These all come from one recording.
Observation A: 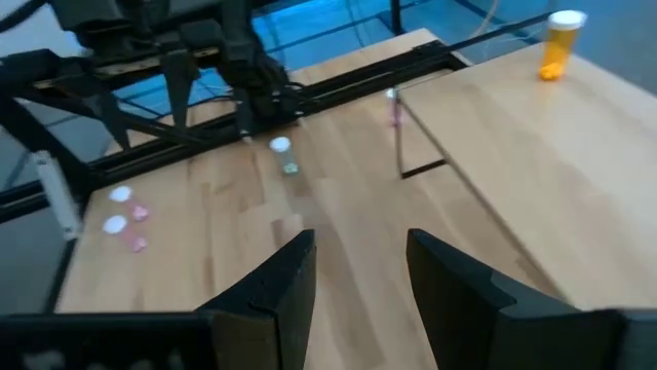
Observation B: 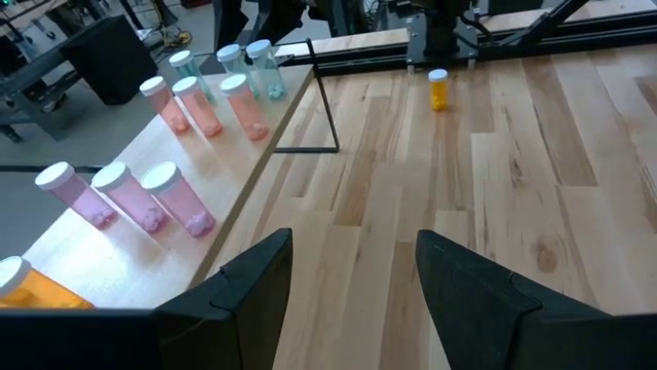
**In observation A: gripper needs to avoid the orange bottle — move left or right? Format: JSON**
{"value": "left"}

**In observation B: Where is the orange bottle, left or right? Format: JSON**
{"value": "left"}

